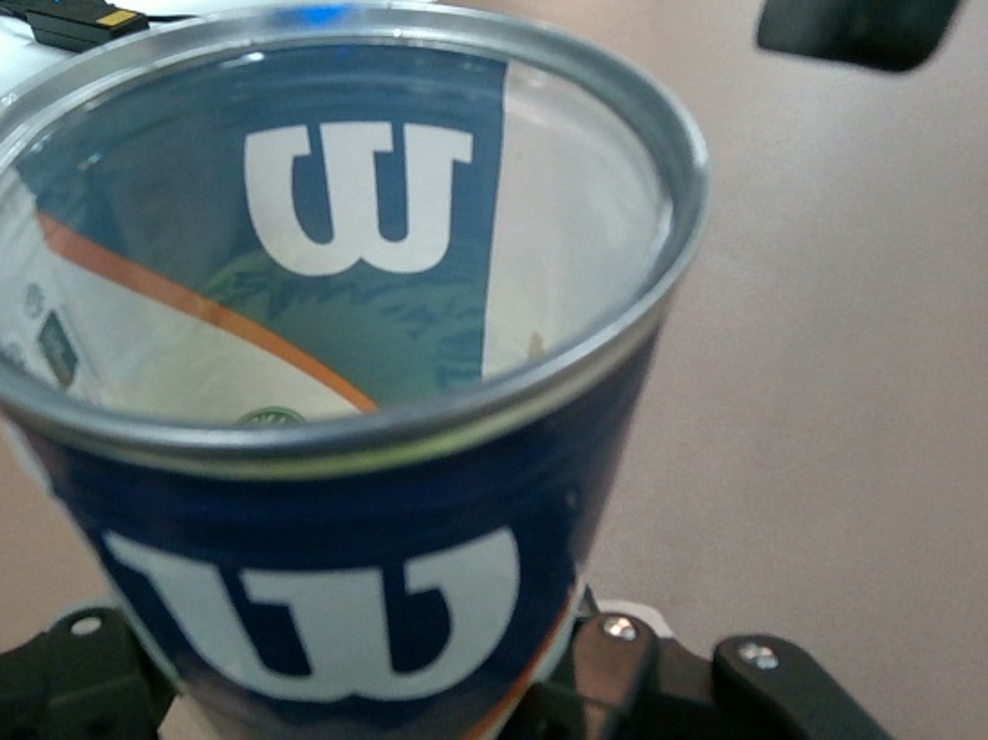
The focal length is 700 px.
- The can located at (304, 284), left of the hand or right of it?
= left
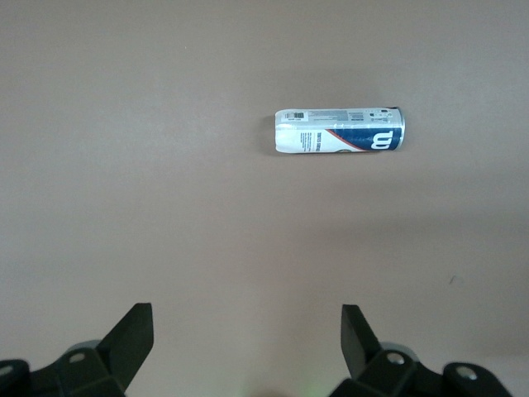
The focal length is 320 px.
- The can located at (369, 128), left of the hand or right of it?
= right
